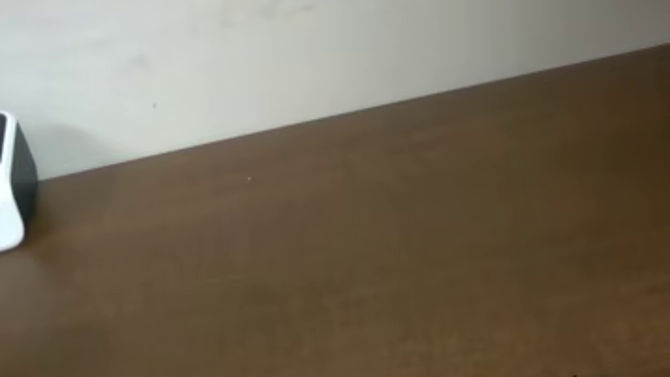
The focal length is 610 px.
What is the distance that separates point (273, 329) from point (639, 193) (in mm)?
267

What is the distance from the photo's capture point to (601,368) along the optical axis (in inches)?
12.40

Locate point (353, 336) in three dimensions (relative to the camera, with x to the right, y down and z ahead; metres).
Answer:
(0.009, 0.085, 0.354)

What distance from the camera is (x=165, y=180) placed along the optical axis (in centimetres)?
56.8

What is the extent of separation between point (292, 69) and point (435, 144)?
0.543ft

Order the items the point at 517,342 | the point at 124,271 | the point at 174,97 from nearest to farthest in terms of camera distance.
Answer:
the point at 517,342 → the point at 124,271 → the point at 174,97

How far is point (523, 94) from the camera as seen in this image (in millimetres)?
616

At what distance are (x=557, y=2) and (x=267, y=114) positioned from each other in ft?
1.01

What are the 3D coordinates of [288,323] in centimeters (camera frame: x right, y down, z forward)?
(-3.0, 8.3, 37.0)

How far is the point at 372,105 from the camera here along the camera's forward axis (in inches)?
25.42

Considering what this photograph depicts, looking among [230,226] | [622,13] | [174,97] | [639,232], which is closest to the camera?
[639,232]

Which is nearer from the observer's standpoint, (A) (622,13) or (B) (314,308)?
(B) (314,308)

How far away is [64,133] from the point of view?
0.60 m

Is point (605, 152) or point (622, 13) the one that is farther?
point (622, 13)

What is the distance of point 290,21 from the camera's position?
589 millimetres

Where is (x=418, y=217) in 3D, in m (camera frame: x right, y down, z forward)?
(0.059, 0.021, 0.453)

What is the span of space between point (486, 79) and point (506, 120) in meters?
0.10

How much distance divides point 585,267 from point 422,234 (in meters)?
0.10

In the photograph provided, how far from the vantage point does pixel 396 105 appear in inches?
25.20

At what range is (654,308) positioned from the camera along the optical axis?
0.34 meters

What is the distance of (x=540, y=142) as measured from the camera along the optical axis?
527 mm

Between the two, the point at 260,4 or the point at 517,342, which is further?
the point at 260,4

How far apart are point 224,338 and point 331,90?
33.3cm
